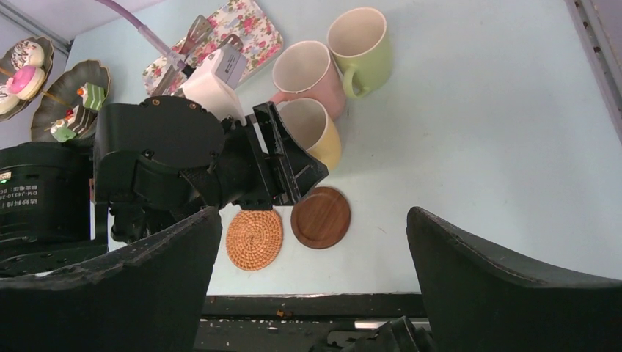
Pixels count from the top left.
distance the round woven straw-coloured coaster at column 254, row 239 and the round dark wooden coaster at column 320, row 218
10.9 cm

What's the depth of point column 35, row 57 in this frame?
62.3 cm

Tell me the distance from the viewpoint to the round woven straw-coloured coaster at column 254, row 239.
48.0 cm

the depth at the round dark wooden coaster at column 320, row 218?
45.3 cm

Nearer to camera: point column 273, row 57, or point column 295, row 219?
point column 295, row 219

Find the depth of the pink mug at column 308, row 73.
45.5 cm

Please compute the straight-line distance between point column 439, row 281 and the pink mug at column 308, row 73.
39.4 cm

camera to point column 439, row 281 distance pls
11.0 cm

